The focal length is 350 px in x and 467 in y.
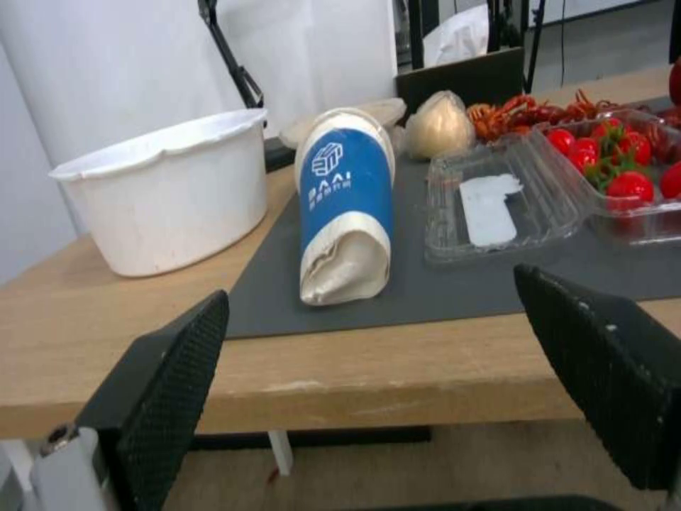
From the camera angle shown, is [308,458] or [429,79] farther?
[308,458]

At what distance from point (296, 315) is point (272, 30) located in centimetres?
65.6

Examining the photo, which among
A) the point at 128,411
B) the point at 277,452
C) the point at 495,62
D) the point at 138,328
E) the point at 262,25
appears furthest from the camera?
the point at 277,452

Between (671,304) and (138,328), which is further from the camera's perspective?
(138,328)

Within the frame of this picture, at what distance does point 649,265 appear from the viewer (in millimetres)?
206

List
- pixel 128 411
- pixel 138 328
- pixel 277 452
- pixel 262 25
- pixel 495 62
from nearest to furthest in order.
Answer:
pixel 128 411
pixel 138 328
pixel 495 62
pixel 262 25
pixel 277 452

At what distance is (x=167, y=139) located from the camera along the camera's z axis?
19.25 inches

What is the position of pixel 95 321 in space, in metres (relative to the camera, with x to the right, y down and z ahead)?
(-0.222, 0.040, 0.312)

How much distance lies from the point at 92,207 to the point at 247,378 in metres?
0.23

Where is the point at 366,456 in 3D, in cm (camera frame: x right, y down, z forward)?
(8.6, 46.3, 110.3)

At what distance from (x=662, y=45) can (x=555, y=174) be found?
2977 mm

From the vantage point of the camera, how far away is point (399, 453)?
1.09 metres

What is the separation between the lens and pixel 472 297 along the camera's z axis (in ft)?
0.73

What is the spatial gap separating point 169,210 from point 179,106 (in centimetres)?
61.3

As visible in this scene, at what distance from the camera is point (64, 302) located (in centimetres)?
36.1

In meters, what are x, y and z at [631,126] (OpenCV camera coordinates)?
(0.291, -0.102, 0.339)

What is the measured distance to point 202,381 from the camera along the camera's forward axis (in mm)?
100

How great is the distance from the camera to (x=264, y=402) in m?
0.20

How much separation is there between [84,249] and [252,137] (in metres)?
0.30

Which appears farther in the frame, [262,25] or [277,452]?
[277,452]

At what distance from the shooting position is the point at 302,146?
0.997 feet

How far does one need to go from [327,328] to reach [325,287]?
0.02m

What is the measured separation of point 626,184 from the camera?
0.777 ft
